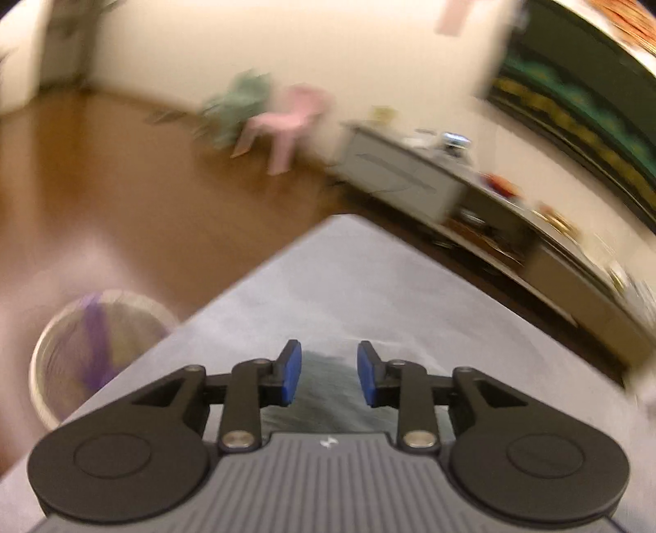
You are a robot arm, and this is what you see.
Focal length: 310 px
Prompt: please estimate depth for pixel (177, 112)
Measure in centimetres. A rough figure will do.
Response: Looks like 212 centimetres.

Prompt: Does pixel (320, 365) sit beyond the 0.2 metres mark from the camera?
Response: yes

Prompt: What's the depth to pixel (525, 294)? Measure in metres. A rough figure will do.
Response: About 1.53 metres.

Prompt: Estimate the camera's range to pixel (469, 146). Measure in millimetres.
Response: It's about 1467 millimetres away.

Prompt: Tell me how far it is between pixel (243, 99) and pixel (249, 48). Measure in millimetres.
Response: approx 449 millimetres

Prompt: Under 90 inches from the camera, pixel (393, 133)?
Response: yes

